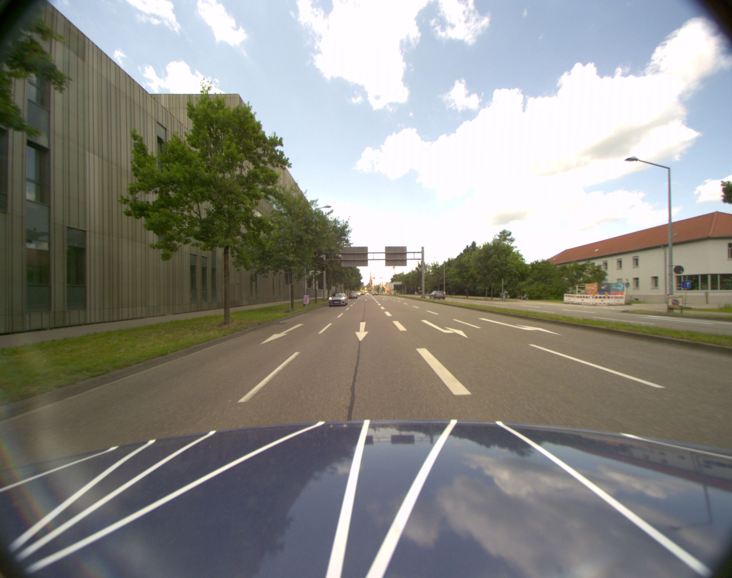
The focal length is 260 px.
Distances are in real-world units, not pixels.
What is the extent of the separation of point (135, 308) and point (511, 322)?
19.7m

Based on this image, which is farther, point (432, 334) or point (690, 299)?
point (690, 299)

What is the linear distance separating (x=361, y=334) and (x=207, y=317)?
10.8 m

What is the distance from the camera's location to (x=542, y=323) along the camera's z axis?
423 inches

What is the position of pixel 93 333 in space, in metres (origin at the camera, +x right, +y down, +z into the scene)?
(-11.21, 1.69, 10.53)

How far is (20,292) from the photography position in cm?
967

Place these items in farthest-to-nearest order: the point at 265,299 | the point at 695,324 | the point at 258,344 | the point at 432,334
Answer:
the point at 265,299, the point at 695,324, the point at 432,334, the point at 258,344

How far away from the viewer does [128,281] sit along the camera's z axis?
13979mm

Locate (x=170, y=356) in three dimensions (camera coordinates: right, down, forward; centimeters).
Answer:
(-501, 163, 655)

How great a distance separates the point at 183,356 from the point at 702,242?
178 feet

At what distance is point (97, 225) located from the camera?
12.4 meters

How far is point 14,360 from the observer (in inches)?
252

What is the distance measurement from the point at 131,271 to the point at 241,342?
10.4 m

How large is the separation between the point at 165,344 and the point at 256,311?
516 inches

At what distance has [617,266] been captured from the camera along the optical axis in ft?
148

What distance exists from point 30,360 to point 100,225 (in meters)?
9.12

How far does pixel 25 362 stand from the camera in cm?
623

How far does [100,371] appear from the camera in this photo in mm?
5281

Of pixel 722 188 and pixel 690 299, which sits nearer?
pixel 722 188

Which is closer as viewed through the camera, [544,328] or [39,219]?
[544,328]

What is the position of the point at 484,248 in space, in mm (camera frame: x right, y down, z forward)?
(18212, -6771, 39878)

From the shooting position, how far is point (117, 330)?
37.5ft

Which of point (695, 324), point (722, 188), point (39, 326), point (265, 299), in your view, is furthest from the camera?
point (265, 299)
